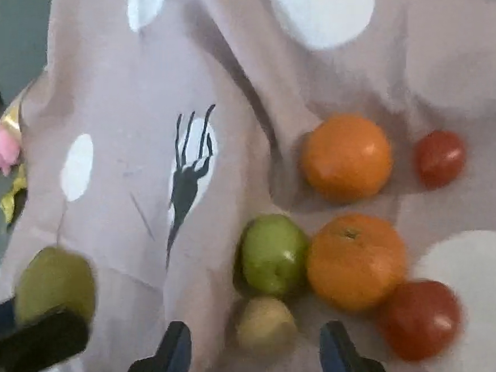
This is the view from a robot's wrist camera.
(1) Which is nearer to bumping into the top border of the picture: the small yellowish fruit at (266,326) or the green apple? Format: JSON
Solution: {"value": "the green apple"}
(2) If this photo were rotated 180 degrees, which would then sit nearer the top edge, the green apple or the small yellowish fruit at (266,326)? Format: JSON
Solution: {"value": "the small yellowish fruit"}
